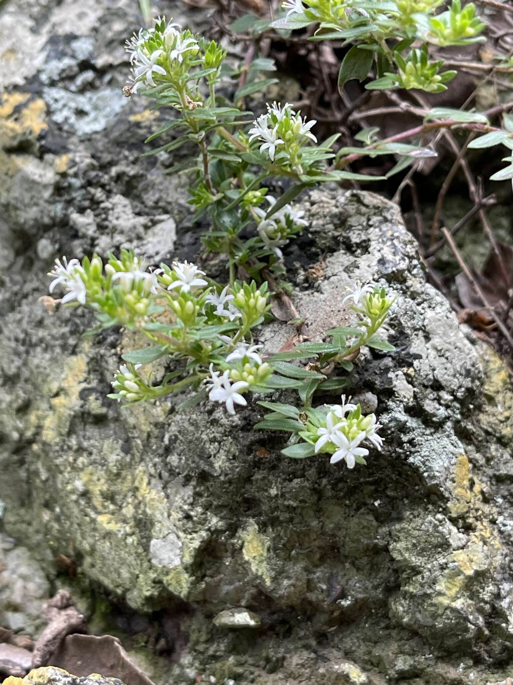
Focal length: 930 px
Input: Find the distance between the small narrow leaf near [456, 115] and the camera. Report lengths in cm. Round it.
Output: 42 cm.
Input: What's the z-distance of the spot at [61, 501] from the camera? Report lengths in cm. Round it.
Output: 45 cm.
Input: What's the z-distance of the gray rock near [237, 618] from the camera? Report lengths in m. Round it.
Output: 0.40 m.
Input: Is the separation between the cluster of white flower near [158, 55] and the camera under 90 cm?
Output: Yes.
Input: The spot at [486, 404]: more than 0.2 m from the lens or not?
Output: Yes.
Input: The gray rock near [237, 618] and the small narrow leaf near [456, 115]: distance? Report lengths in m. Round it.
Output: 0.24 m.
